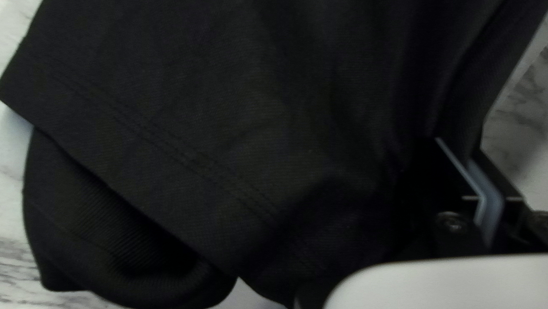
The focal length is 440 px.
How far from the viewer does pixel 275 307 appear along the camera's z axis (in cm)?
32.0

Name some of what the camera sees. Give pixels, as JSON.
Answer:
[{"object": "t-shirt", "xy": [208, 100]}]

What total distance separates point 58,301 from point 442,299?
0.234 metres

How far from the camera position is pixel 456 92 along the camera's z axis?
16.0 cm

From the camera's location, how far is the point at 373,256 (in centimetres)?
16.8

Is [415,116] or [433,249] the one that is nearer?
[433,249]

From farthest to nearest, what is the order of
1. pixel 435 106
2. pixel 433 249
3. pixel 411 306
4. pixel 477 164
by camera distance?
pixel 435 106 → pixel 477 164 → pixel 433 249 → pixel 411 306

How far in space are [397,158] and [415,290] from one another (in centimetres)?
9.3

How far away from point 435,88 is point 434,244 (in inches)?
2.83

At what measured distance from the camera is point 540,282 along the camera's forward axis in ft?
0.251

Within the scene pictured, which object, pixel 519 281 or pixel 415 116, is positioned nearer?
pixel 519 281

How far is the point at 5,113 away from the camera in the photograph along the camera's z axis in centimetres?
20.2

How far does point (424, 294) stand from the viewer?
2.94 inches

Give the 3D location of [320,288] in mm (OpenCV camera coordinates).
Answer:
(11, 32, 105)

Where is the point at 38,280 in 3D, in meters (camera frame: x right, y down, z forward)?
(-0.127, 0.068, 0.234)

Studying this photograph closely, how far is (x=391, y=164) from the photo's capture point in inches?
6.45

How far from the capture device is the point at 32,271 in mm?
231

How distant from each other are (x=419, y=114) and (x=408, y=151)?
14mm
